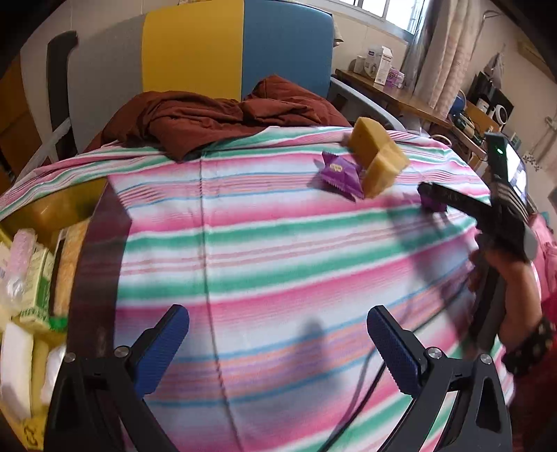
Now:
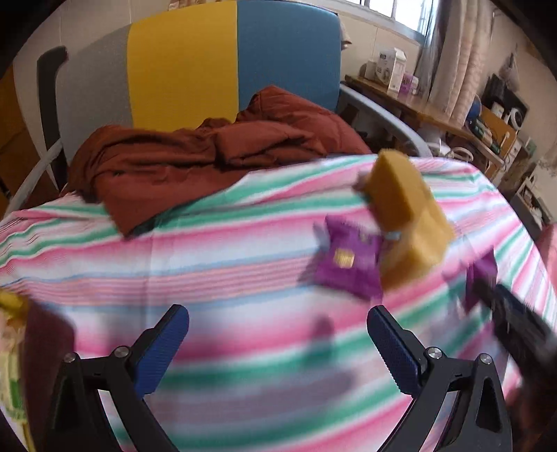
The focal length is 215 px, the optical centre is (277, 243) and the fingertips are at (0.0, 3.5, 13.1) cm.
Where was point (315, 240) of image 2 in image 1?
[315, 167]
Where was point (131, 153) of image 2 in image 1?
[183, 107]
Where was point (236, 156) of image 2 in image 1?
[259, 116]
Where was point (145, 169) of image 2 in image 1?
[195, 118]
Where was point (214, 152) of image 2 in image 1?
[242, 115]
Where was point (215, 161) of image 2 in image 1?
[243, 121]
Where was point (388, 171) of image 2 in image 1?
[363, 129]
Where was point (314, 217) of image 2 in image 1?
[313, 155]
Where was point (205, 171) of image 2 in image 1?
[236, 126]
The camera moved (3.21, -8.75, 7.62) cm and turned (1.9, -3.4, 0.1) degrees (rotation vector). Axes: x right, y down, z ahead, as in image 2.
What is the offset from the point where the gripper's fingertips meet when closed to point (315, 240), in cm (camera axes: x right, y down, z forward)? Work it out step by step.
Match in image 1: (315, 167)
Lens distortion: too large to triangulate
Estimated depth ≈ 18.3 cm
Right of the camera = (x - centre x) · depth / focal length = (315 - 277) · 18.3 / 215 = 3.2 cm
Down from the camera = (y - centre y) · depth / focal length = (240 - 243) · 18.3 / 215 = -0.3 cm
From the fingertips = (right, down, depth) - fingertips = (3.2, -0.3, 18.3) - (0.0, 3.5, 13.1) = (3.2, -3.8, 5.2) cm
Would closing now pinch that exact spot? no
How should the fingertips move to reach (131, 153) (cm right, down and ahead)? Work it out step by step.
Match in image 1: (183, 107)
Lens distortion: too large to triangulate
Estimated depth ≈ 16.4 cm
Right of the camera ≈ -14.6 cm
Down from the camera ≈ -9.0 cm
From the fingertips = (right, down, depth) - fingertips = (-14.6, -9.0, 16.4) - (0.0, 3.5, 13.1) = (-14.6, -12.5, 3.3) cm
Would closing now pinch that exact spot? no
